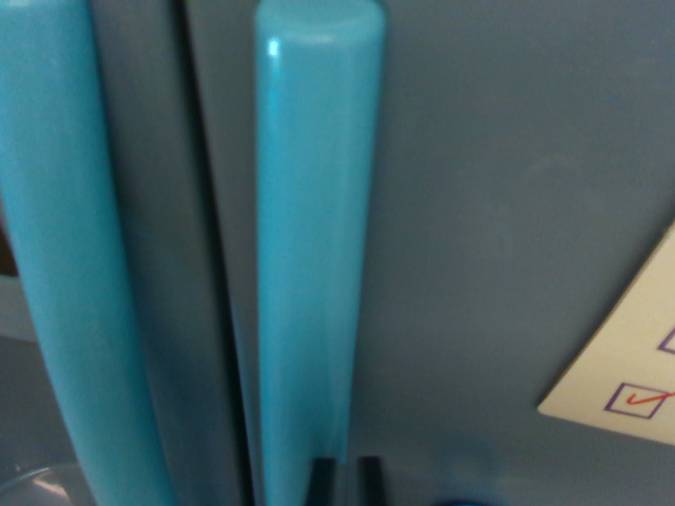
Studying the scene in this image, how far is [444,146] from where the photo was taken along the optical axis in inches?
5.07

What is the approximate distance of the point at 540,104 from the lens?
0.398 ft

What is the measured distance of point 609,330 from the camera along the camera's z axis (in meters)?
0.16

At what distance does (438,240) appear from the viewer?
144mm

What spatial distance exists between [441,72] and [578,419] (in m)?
0.11

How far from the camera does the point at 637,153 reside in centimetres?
12.6

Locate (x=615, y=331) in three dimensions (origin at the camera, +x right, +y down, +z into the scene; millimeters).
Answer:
(66, 17, 156)

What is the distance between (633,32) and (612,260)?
0.168 feet

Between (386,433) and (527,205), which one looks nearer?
(527,205)

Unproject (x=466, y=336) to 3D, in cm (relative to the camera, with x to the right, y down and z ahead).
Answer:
(3.2, 1.9, 16.3)

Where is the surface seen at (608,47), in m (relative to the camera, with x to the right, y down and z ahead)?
(0.046, -0.037, 0.114)

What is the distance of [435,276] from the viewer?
0.15 m

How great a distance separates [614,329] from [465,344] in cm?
3.5

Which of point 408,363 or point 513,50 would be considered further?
point 408,363

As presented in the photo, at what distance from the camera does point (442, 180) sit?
0.13m

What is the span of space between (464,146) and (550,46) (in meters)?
0.02

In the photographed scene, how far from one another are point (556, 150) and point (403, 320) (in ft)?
0.19

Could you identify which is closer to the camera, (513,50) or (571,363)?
(513,50)

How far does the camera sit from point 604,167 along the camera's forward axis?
12.8cm

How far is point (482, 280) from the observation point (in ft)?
0.49
